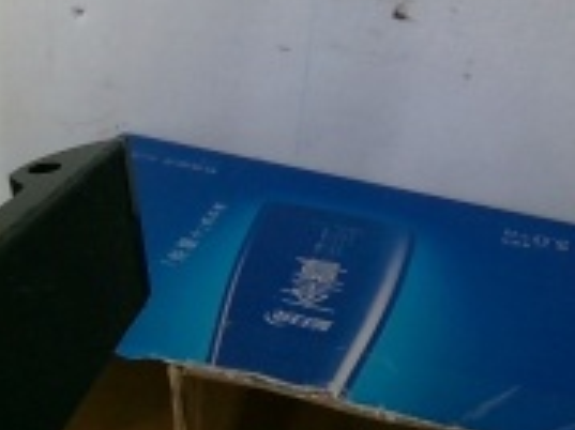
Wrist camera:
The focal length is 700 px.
the spot at (187, 325) vs the spot at (438, 46) nearer	The spot at (187, 325).
the spot at (438, 46)–the spot at (399, 206) distance	3.1 inches.
distance camera to the spot at (512, 210)	13.5 inches.
the spot at (460, 425) compared to the spot at (399, 206), nearer	The spot at (460, 425).
depth reading for the spot at (290, 338)	9.0 inches.
3D dist the spot at (460, 425) to the spot at (512, 210)	6.6 inches.
the spot at (155, 91) camera depth	14.2 inches.
